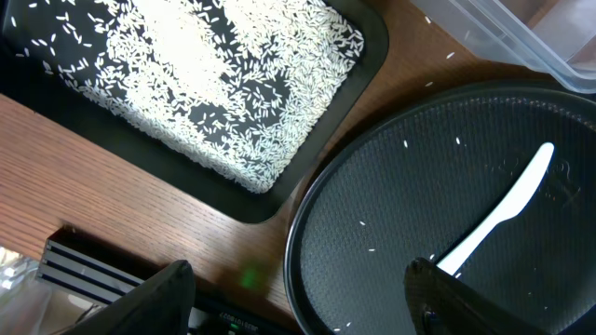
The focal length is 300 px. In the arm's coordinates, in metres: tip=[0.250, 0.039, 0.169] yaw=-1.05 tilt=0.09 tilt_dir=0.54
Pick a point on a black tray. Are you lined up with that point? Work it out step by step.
Black tray: at (40, 91)
Spot straight below the gripper: (299, 133)
Offset right in the picture ≈ -0.208 m
Offset up in the picture ≈ 0.037 m
Picture right, in the arm's axes = (cos(yaw), sin(yaw)) = (cos(-1.05), sin(-1.05)) = (0.498, -0.867)
Picture up, in the arm's axes = (-sin(yaw), cos(yaw)) = (0.867, 0.498)
Move = offset right · picture right + offset up · picture up = -0.208 · (0.498, -0.867) + 0.037 · (0.867, 0.498) = (-0.072, 0.199) m
New position = tip + move = (0.250, 0.039) + (-0.072, 0.199) = (0.178, 0.238) m
Length of the move = √((-0.072)² + 0.199²) = 0.212 m
Lined up (within 0.02 m)? 0.212 ≥ 0.02, so no
